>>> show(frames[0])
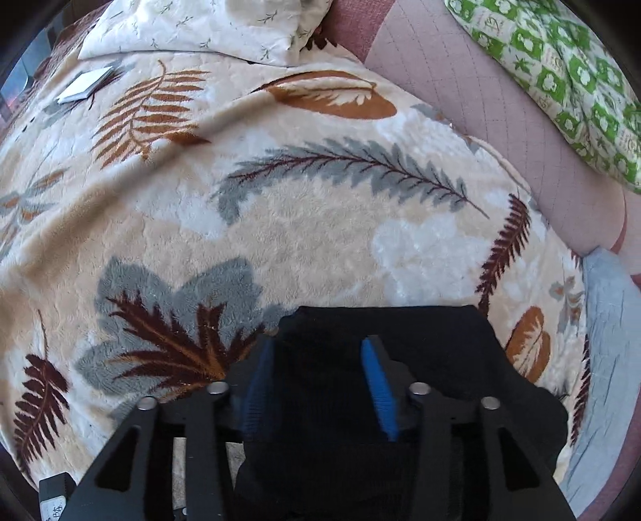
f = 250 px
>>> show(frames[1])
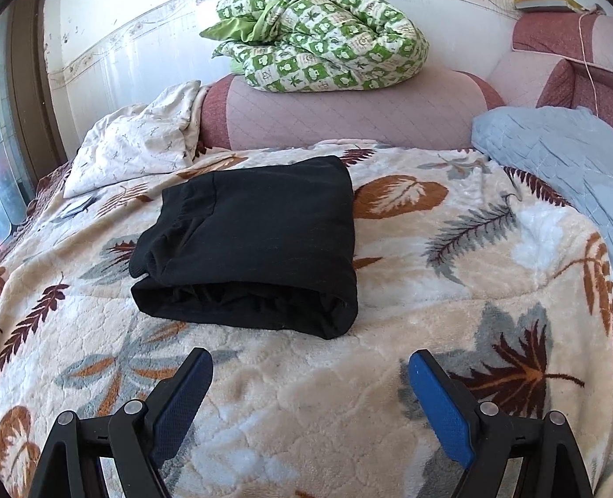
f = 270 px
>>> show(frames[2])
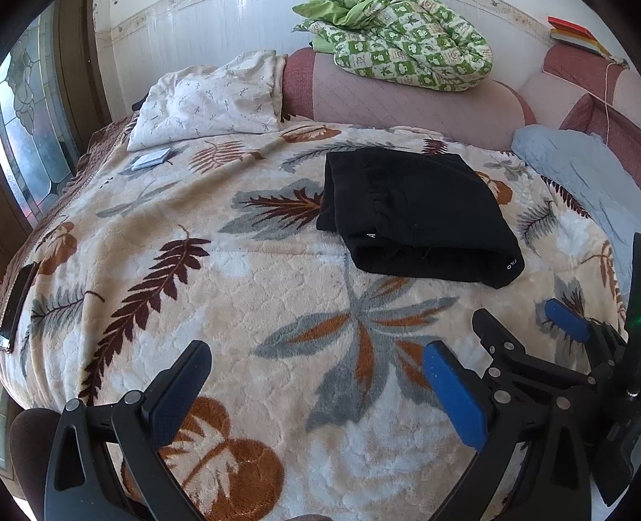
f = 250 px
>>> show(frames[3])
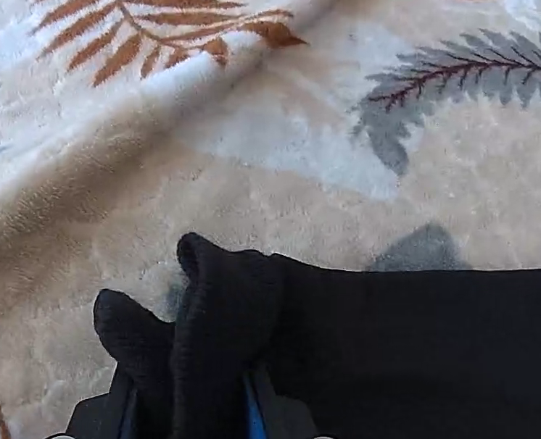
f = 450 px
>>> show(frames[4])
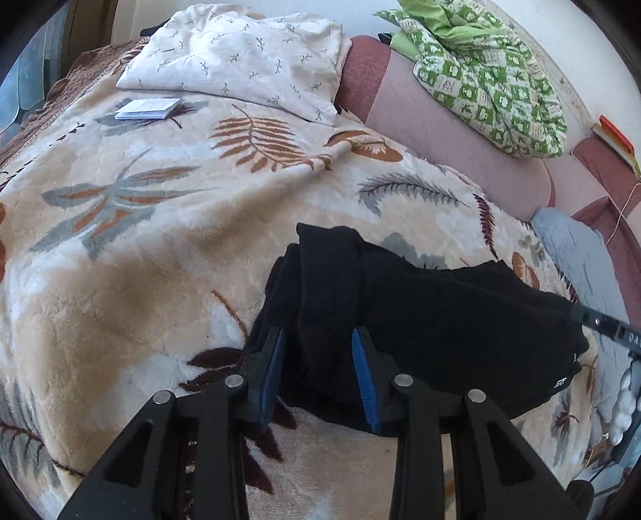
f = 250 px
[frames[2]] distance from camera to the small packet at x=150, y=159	41 cm
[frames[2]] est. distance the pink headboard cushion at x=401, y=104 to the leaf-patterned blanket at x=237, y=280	57 cm
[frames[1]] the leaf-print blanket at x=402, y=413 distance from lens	12 cm
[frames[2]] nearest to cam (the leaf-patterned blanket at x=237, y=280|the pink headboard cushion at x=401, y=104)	the leaf-patterned blanket
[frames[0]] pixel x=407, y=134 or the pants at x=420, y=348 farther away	pixel x=407, y=134
